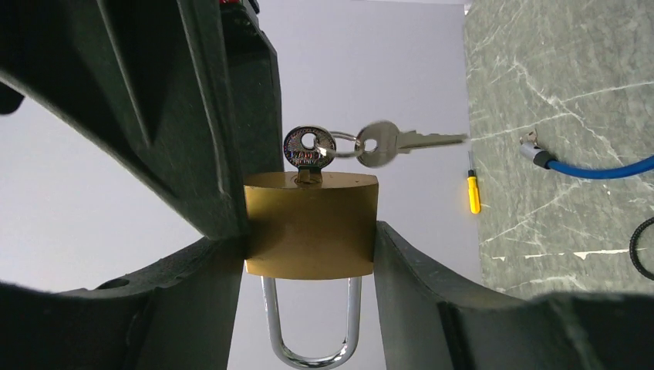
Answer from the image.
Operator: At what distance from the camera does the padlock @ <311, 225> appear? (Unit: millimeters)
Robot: About 127 millimeters from the camera.
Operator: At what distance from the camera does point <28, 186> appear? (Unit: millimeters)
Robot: About 684 millimeters from the camera.
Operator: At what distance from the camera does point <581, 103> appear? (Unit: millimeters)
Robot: About 448 millimeters from the camera.
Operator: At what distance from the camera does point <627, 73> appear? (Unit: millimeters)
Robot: About 382 millimeters from the camera.
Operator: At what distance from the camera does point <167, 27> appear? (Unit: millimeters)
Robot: About 92 millimeters from the camera.
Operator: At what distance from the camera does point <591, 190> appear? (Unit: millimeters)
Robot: About 425 millimeters from the camera.
